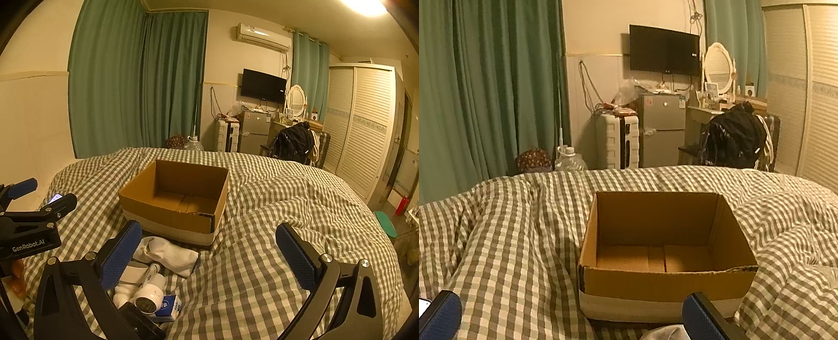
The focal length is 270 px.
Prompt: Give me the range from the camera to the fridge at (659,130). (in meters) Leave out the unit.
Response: 2.22

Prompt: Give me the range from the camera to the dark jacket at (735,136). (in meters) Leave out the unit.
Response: 1.56

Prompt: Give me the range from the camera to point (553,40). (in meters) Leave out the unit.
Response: 2.17

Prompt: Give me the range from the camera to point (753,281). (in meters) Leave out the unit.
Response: 0.36

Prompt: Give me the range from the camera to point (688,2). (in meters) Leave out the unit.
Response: 2.37

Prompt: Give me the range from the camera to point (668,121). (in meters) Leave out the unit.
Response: 2.24

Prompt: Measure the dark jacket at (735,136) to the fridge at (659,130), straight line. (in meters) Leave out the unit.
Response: 0.78

